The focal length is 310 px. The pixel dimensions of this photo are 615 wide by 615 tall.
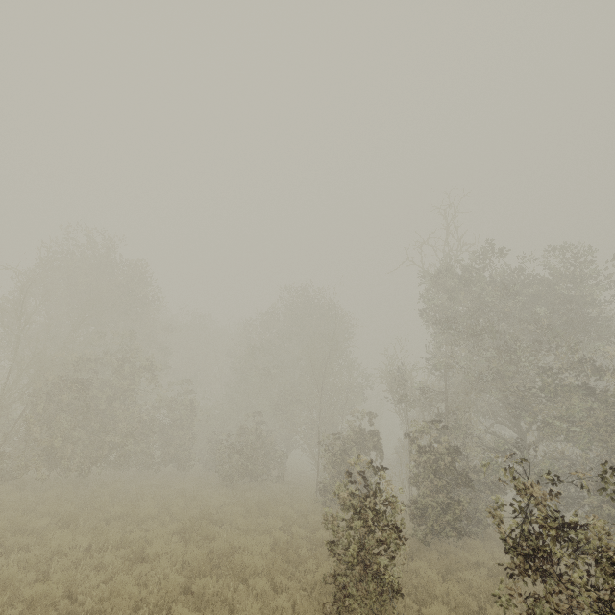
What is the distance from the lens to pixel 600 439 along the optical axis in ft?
37.0

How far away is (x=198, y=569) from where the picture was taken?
24.7 feet

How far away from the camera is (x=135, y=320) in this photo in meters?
21.7

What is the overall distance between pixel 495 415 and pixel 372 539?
14.8 m

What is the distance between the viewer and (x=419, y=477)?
1210 cm

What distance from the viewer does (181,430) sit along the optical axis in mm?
19578

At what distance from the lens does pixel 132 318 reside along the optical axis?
23.3m

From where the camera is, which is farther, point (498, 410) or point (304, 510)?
point (498, 410)

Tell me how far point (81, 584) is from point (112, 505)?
20.2ft

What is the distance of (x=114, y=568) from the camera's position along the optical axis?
23.7 feet

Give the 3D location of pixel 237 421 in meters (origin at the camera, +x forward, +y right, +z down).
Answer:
(28.89, -6.55, 10.70)

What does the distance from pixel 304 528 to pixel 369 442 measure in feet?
16.6

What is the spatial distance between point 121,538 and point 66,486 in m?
7.73

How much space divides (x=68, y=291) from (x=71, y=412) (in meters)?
9.94

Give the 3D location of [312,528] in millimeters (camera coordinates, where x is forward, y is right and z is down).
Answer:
(12797, 220, 9178)

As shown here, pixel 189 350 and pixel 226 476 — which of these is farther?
pixel 189 350

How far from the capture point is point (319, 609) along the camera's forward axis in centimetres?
657

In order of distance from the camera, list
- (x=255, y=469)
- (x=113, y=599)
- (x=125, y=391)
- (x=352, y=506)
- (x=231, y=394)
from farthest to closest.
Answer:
(x=231, y=394) > (x=255, y=469) > (x=125, y=391) > (x=352, y=506) > (x=113, y=599)

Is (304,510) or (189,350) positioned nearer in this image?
(304,510)

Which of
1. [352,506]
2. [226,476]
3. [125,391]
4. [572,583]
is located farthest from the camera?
[226,476]

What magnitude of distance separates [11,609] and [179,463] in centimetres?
1506

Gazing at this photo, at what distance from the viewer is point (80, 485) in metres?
14.6
